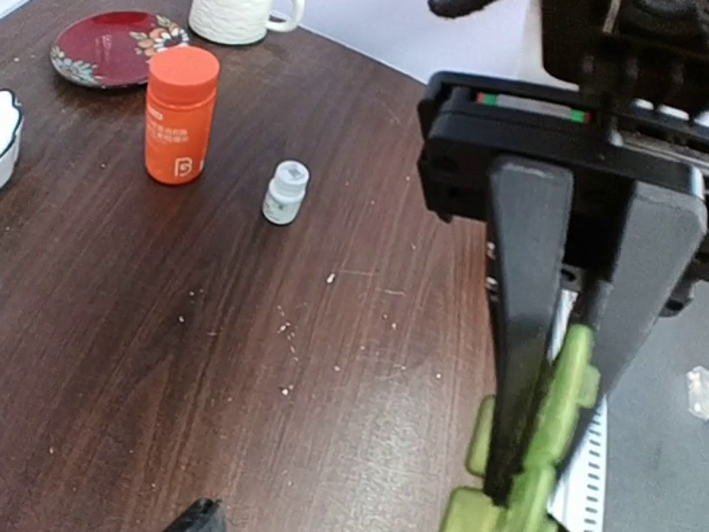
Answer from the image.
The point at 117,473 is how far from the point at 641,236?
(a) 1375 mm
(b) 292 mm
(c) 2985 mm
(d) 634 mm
(b)

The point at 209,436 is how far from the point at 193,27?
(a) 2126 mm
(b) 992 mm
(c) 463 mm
(c)

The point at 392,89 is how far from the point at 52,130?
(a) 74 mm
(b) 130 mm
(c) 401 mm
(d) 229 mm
(c)

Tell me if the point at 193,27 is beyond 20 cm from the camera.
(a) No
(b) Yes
(b)

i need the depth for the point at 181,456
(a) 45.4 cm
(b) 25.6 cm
(b)

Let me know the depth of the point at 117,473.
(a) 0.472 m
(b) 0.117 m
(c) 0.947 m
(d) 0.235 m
(d)

